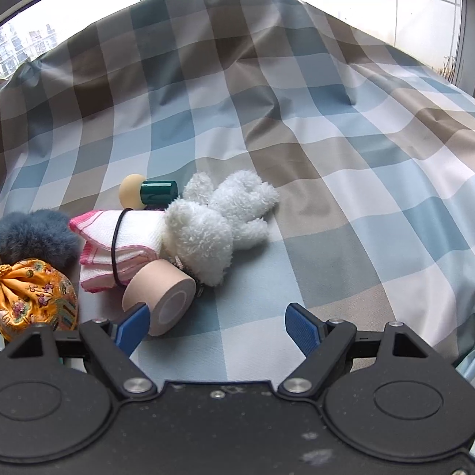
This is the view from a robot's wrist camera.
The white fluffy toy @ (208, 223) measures 7 cm across.
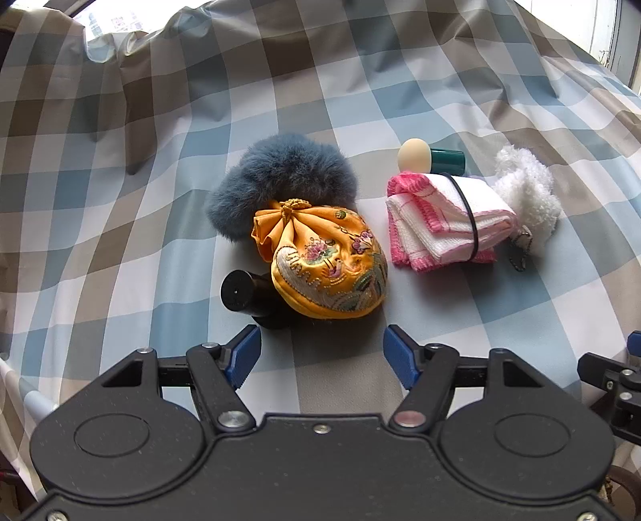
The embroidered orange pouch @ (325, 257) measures 6 cm across.
